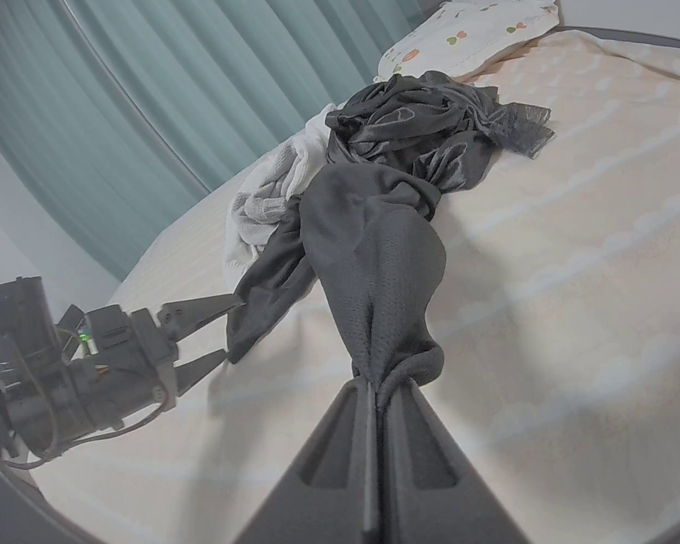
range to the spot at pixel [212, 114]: 1.43 m
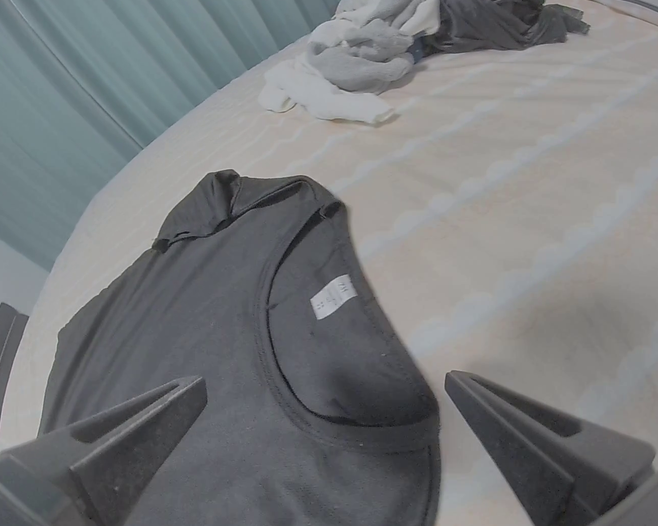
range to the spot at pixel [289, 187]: 0.26 m
